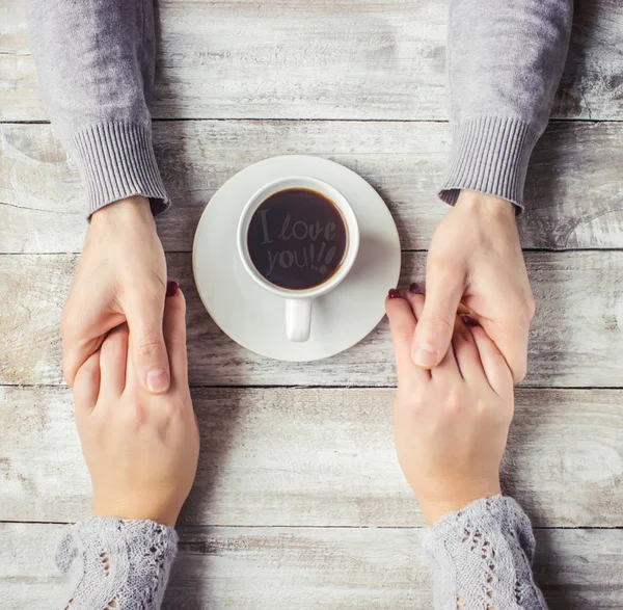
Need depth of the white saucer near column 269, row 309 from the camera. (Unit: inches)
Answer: About 24.6 inches
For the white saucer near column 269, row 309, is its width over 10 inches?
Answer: Nope
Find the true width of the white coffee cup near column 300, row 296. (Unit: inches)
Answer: About 3.1 inches
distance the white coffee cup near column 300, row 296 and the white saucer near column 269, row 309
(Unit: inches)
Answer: About 2.2 inches
